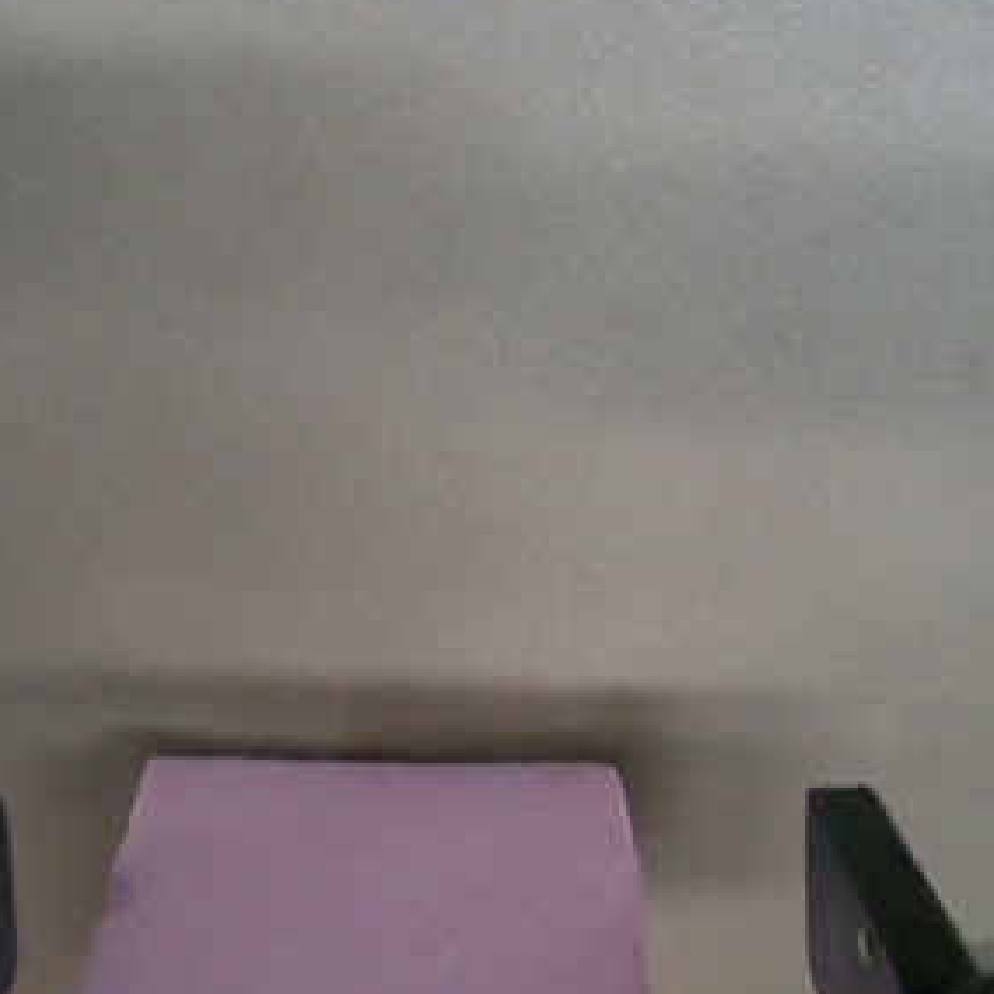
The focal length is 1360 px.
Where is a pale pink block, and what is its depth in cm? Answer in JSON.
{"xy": [348, 957], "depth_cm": 13.5}
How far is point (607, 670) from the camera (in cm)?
16.7
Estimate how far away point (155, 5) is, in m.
0.145
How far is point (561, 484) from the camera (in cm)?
16.1
